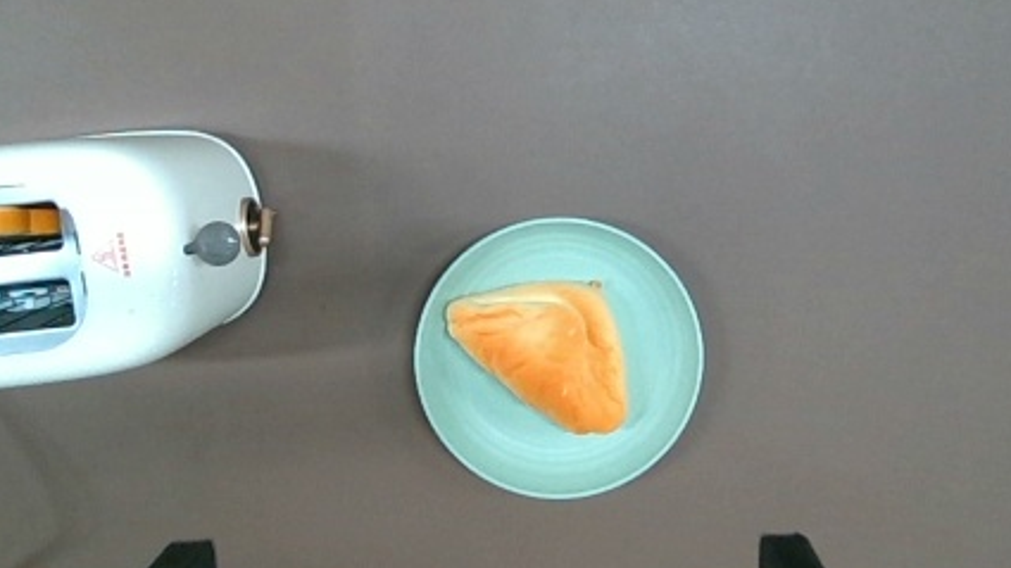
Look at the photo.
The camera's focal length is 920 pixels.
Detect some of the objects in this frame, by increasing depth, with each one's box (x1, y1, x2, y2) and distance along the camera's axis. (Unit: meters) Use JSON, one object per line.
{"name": "bread slice", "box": [445, 280, 628, 435], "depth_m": 0.615}
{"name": "light green plate", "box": [414, 219, 704, 499], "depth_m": 0.654}

